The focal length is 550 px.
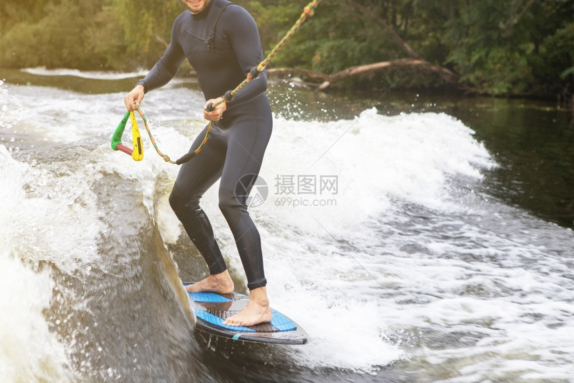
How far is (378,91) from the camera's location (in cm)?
2356

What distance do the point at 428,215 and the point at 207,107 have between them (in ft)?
14.4

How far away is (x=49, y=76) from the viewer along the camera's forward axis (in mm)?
20594

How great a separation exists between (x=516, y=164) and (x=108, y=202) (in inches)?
323

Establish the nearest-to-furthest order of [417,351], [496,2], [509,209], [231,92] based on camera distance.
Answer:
1. [231,92]
2. [417,351]
3. [509,209]
4. [496,2]

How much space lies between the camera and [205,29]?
2.91 m

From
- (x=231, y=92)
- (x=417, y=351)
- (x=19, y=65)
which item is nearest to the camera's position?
(x=231, y=92)

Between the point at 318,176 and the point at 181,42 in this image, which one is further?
the point at 318,176

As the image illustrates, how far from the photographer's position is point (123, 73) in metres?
22.8

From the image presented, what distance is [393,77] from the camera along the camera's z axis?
23766 millimetres

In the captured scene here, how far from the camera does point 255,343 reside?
3244 millimetres

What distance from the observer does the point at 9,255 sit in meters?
2.58

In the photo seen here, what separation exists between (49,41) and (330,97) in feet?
43.8

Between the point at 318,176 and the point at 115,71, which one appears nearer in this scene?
the point at 318,176

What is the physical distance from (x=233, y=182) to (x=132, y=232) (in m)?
0.67

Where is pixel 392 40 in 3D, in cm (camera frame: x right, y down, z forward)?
(469, -675, 2470)

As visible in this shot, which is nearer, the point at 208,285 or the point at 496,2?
the point at 208,285

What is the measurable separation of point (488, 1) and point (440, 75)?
383cm

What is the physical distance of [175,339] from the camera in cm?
286

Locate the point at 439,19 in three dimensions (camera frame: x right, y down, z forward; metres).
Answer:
(6.94, -7.86, 25.19)

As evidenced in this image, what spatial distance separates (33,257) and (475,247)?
13.5 ft

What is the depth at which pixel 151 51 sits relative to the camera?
21.6 m

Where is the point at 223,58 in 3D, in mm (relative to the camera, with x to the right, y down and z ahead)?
(-341, -712, 2959)
